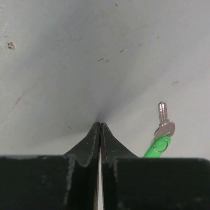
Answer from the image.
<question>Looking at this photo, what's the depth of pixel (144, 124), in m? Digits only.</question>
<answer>0.174</answer>
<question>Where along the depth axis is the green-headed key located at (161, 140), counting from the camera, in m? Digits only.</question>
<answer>0.195</answer>
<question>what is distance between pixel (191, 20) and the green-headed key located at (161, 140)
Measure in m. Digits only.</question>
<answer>0.123</answer>
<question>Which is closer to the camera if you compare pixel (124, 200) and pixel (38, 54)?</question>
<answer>pixel (124, 200)</answer>
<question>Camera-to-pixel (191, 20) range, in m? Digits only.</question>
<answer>0.131</answer>
